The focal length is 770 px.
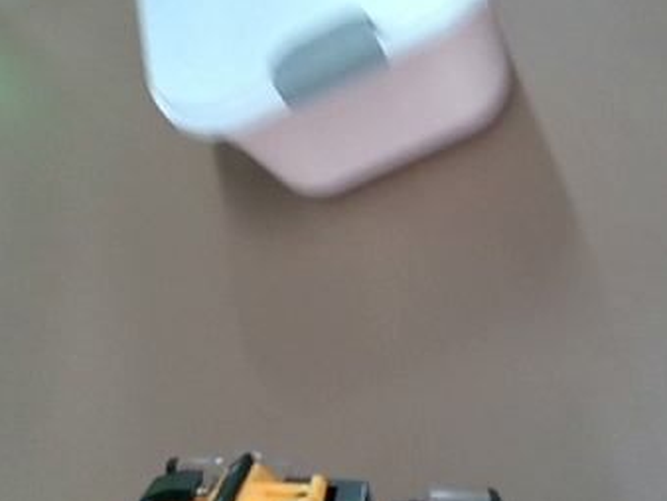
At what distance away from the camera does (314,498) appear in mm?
142

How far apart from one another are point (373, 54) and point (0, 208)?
46.9cm

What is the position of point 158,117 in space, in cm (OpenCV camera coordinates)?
(-15.8, -12.1, 71.4)

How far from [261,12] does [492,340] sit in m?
0.255

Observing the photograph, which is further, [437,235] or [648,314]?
[437,235]

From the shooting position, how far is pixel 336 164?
55.7 centimetres

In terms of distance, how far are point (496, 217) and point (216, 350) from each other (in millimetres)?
230

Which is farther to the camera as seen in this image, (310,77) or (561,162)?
(561,162)

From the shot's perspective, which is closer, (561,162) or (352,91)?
(352,91)

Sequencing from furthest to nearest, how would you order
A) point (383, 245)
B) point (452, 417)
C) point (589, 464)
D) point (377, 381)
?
point (383, 245), point (377, 381), point (452, 417), point (589, 464)

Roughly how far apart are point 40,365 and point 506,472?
403 millimetres

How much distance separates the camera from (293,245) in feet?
1.934

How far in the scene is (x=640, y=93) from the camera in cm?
51.8

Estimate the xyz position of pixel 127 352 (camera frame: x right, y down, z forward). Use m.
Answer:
(-0.163, 0.081, 0.616)

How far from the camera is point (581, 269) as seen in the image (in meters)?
0.485

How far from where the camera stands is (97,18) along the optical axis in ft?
2.684

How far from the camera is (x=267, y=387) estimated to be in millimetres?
547

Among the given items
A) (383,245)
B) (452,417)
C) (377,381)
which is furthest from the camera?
(383,245)

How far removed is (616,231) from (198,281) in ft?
1.050

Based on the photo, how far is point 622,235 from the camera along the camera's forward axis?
18.98 inches

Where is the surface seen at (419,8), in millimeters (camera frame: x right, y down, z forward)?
(49, -137, 437)

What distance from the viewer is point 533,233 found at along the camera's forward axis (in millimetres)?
509

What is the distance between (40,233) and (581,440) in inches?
20.28
